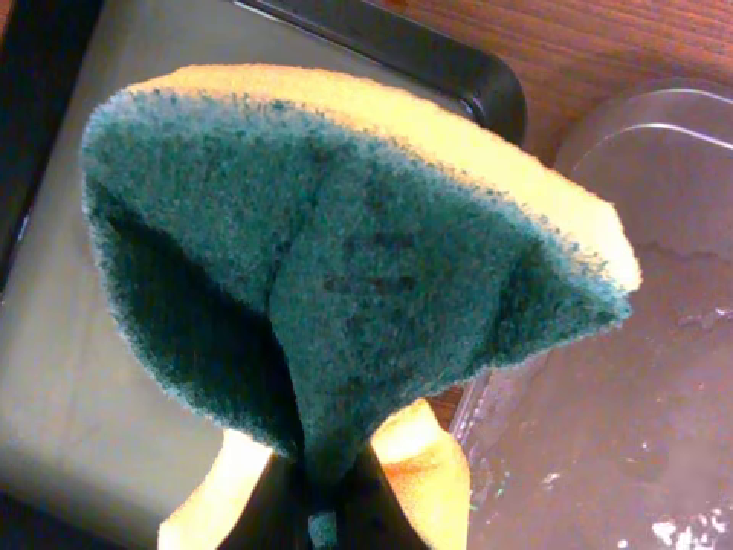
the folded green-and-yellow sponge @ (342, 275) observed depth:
6.8 cm
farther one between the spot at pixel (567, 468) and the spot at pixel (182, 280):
The spot at pixel (567, 468)
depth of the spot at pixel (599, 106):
21.7 cm
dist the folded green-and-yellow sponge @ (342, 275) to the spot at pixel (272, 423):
2.8 cm
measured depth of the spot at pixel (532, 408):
23.1 cm
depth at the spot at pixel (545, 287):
6.7 cm
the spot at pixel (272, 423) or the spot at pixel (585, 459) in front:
The spot at pixel (272, 423)
